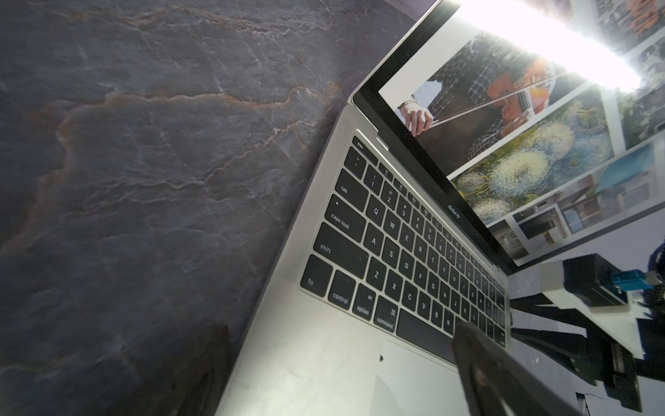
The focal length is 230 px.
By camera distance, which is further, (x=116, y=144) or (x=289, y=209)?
(x=289, y=209)

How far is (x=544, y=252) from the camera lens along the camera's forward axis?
0.265 m

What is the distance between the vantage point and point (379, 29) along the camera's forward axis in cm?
22.4

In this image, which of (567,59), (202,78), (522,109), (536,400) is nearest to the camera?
(536,400)

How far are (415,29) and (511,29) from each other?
5.8 centimetres

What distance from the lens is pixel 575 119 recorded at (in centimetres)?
17.9

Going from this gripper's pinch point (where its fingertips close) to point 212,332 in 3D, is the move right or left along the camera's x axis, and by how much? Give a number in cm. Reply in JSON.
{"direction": "left", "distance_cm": 4.8}

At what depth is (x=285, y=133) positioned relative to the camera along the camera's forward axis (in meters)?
0.136

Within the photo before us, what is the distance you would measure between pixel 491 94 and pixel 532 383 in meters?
0.166

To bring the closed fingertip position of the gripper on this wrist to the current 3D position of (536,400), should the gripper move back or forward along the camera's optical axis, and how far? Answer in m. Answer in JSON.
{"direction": "back", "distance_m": 0.037}

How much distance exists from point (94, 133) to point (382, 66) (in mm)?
150

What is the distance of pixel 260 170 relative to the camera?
122mm

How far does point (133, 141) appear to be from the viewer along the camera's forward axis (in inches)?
3.61

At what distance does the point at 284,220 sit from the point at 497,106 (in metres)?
0.170

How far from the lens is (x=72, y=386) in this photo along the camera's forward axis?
2.84 inches

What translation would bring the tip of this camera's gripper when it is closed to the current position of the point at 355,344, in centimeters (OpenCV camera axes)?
(1.2, 2.4, 3.9)

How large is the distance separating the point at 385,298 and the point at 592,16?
0.200 metres

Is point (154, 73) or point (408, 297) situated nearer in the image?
point (154, 73)

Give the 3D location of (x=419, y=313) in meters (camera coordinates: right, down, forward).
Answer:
(0.063, 0.076, 0.175)

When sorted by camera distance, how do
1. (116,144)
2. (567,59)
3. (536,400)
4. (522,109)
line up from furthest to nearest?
(522,109) → (567,59) → (116,144) → (536,400)

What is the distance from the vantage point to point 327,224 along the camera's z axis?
136 mm

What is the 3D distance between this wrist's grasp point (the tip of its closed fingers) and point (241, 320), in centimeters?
4.3

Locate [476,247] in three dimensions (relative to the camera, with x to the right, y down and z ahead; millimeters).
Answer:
(158, 44, 262)

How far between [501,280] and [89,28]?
0.395 m

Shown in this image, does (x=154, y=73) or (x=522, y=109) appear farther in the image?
(x=522, y=109)

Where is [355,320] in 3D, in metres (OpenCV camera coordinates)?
(0.012, 0.063, 0.137)

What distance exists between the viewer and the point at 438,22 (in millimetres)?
139
